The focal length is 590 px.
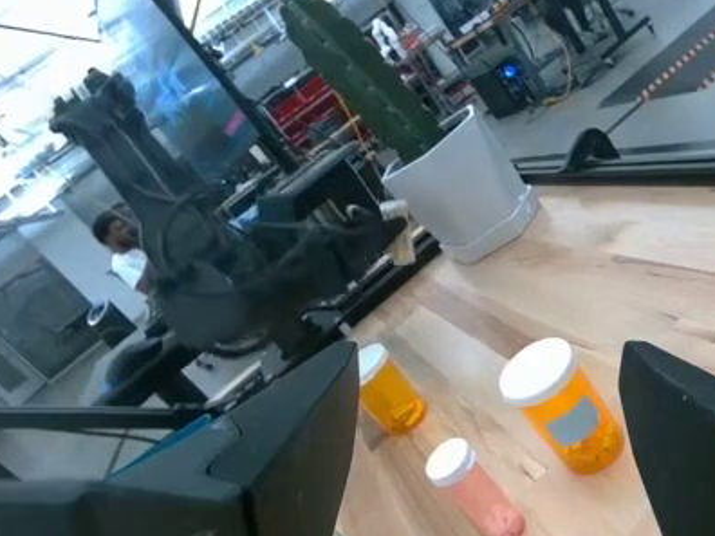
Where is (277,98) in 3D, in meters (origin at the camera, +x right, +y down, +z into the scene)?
(-0.628, -1.361, 4.755)

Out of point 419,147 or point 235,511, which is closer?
point 235,511

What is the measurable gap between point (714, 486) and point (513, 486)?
0.986ft

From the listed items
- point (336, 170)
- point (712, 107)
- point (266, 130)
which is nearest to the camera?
point (266, 130)

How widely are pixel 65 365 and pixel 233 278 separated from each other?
459.5cm

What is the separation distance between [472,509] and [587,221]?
35.8 centimetres

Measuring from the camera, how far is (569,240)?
55.9cm

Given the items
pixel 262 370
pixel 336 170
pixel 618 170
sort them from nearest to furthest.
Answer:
1. pixel 618 170
2. pixel 262 370
3. pixel 336 170

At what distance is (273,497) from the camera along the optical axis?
7.1cm

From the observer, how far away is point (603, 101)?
390.1cm

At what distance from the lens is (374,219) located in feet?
1.858

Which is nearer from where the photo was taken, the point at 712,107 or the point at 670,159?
the point at 670,159

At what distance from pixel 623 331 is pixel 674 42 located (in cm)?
444.8

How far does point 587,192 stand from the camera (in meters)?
0.627

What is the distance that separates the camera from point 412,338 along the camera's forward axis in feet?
2.033

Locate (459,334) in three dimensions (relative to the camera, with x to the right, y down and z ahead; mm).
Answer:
(99, 64, 556)

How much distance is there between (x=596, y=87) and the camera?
4.287m

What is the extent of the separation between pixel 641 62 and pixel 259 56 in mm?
2939

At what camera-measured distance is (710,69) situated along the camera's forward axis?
3114 mm

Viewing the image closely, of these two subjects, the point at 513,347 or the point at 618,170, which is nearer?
the point at 513,347

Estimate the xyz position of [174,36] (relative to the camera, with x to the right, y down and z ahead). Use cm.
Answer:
(-35.7, -45.7, 118.9)

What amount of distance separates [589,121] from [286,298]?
3.798m

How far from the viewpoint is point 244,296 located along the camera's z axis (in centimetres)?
50.7
